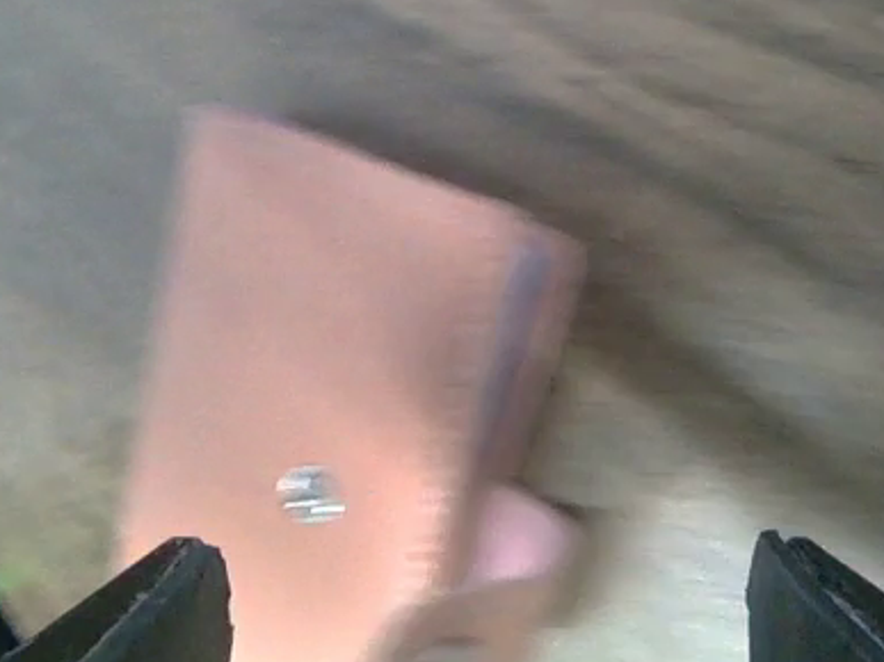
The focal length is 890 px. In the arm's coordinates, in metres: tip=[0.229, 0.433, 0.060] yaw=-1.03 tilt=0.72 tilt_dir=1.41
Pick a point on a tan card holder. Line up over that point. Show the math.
Tan card holder: pixel (364, 316)
Where the gripper would land: (652, 505)
Error right in the image ≈ -0.035 m
Error up in the image ≈ 0.027 m
Image right, in the arm's axes = (cos(yaw), sin(yaw)) = (cos(-1.03), sin(-1.03)) = (0.515, -0.857)
Image up, in the arm's axes = (-sin(yaw), cos(yaw)) = (0.857, 0.515)
Move = error right × image right + error up × image up = -0.035 × (0.515, -0.857) + 0.027 × (0.857, 0.515) = (0.005, 0.044) m
Goal = tip + move = (0.229, 0.433) + (0.005, 0.044) = (0.234, 0.477) m
Length of the move = √(0.005² + 0.044²) = 0.044 m
Lined up before moving (within 0.02 m)? 0.044 ≥ 0.02, so no
